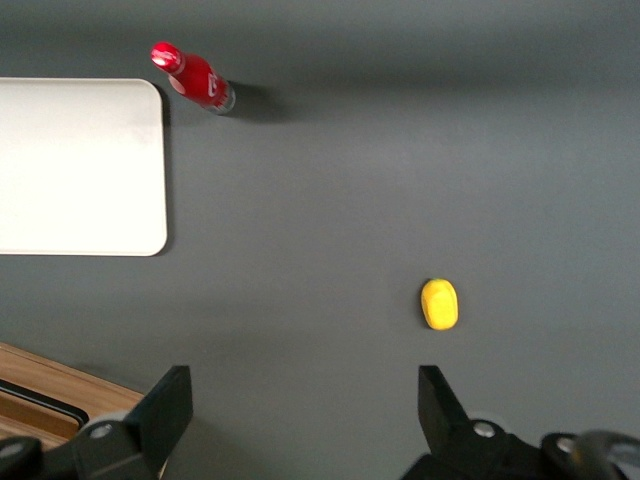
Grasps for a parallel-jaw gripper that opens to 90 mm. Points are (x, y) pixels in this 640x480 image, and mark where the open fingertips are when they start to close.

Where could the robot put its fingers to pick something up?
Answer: [[414, 302], [459, 300]]

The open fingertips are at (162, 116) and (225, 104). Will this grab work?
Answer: No

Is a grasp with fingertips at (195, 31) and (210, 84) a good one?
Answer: No

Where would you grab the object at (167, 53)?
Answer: [[168, 87], [195, 50]]

